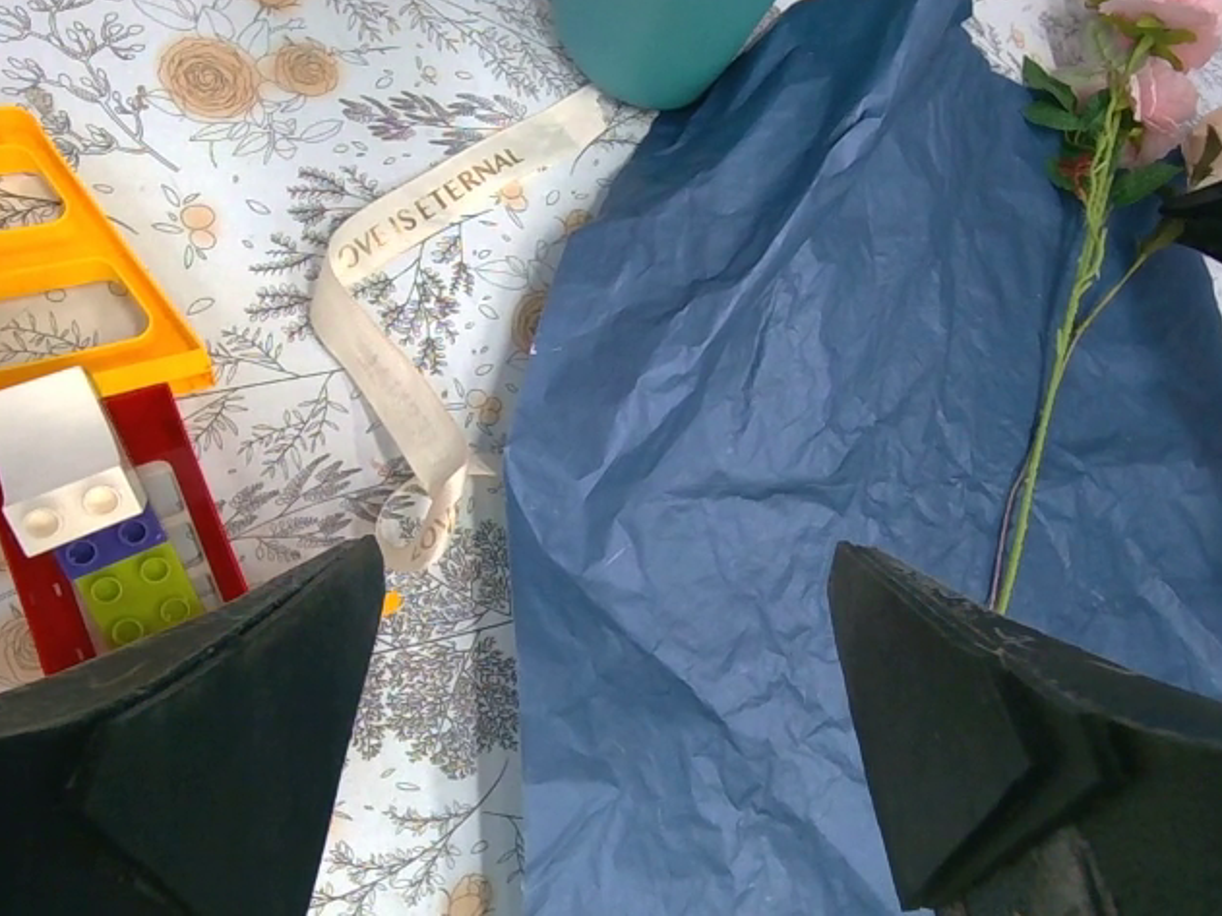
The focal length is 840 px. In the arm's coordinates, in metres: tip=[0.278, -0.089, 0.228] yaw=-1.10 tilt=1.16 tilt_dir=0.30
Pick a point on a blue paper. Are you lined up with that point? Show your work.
Blue paper: at (781, 392)
Where the gripper would land if it went straight down: (416, 627)
Gap right in the picture ≈ 0.171 m
Gap up in the picture ≈ 0.120 m
Picture right, in the arm's axes = (cos(yaw), sin(yaw)) = (cos(-1.10), sin(-1.10)) = (0.454, -0.891)
Picture up, in the arm's axes = (-sin(yaw), cos(yaw)) = (0.891, 0.454)
Move = gap right × picture right + gap up × picture up = 0.171 × (0.454, -0.891) + 0.120 × (0.891, 0.454) = (0.185, -0.098) m
Goal = tip + move = (0.278, -0.089) + (0.185, -0.098) = (0.463, -0.187) m
Length of the move = √(0.185² + (-0.098)²) = 0.209 m
Lined up (within 0.02 m)? 0.209 ≥ 0.02, so no
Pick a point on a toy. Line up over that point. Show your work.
Toy: at (0, 266)
Where the gripper would land if it went straight down: (416, 627)
Gap right in the picture ≈ -0.158 m
Gap up in the picture ≈ 0.121 m
Picture right, in the arm's axes = (cos(yaw), sin(yaw)) = (cos(-1.10), sin(-1.10)) = (0.454, -0.891)
Picture up, in the arm's axes = (-sin(yaw), cos(yaw)) = (0.891, 0.454)
Move = gap right × picture right + gap up × picture up = -0.158 × (0.454, -0.891) + 0.121 × (0.891, 0.454) = (0.036, 0.196) m
Goal = tip + move = (0.278, -0.089) + (0.036, 0.196) = (0.314, 0.107) m
Length of the move = √(0.036² + 0.196²) = 0.199 m
Lined up before moving (within 0.02 m)? 0.199 ≥ 0.02, so no
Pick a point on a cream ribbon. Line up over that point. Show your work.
Cream ribbon: at (452, 190)
Where the gripper would land if it went straight down: (416, 627)
Gap right in the picture ≈ 0.003 m
Gap up in the picture ≈ 0.199 m
Picture right, in the arm's axes = (cos(yaw), sin(yaw)) = (cos(-1.10), sin(-1.10)) = (0.454, -0.891)
Picture up, in the arm's axes = (-sin(yaw), cos(yaw)) = (0.891, 0.454)
Move = gap right × picture right + gap up × picture up = 0.003 × (0.454, -0.891) + 0.199 × (0.891, 0.454) = (0.179, 0.088) m
Goal = tip + move = (0.278, -0.089) + (0.179, 0.088) = (0.457, -0.001) m
Length of the move = √(0.179² + 0.088²) = 0.199 m
Lined up before moving (within 0.02 m)? 0.199 ≥ 0.02, so no
